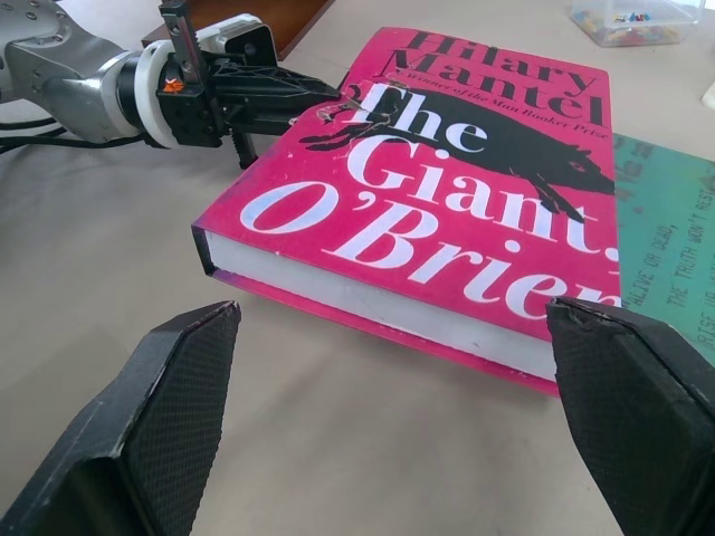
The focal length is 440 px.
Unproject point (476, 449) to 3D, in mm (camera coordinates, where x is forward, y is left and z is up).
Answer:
(177, -51, -73)

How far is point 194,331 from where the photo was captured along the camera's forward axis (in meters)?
0.077

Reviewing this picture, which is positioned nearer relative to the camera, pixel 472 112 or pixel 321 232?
pixel 321 232

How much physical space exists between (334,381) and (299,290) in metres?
0.053

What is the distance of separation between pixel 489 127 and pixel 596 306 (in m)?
0.153

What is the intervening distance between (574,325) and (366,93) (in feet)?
0.600

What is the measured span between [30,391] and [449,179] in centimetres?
21.5

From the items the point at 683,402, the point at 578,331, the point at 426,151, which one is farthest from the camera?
the point at 426,151

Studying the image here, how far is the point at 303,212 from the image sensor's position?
0.172 m

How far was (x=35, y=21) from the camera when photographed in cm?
26.0

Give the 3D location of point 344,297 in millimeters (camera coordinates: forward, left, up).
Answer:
(162, 2, -10)

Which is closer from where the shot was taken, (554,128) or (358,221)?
(358,221)

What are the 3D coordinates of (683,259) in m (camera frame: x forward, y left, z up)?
(0.209, -0.160, 0.005)

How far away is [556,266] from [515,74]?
5.74 inches

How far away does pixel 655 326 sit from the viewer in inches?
2.90

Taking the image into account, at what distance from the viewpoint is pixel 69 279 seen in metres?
0.246

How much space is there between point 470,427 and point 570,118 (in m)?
0.168

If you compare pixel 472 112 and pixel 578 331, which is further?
pixel 472 112

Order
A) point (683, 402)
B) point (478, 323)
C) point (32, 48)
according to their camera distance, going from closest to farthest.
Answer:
1. point (683, 402)
2. point (478, 323)
3. point (32, 48)

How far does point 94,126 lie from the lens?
0.273m

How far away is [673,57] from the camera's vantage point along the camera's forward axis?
1.272 feet

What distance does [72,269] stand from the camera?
9.92 inches

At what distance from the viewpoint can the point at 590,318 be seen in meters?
0.082
